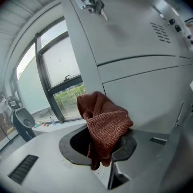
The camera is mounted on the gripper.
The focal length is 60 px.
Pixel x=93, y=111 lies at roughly 9.5cm from the camera.
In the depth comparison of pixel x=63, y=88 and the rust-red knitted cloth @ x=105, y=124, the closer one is the rust-red knitted cloth @ x=105, y=124.
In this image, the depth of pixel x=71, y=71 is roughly 78.3cm.
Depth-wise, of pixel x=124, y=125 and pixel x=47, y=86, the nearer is pixel x=124, y=125.
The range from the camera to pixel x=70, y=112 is 104.7cm.
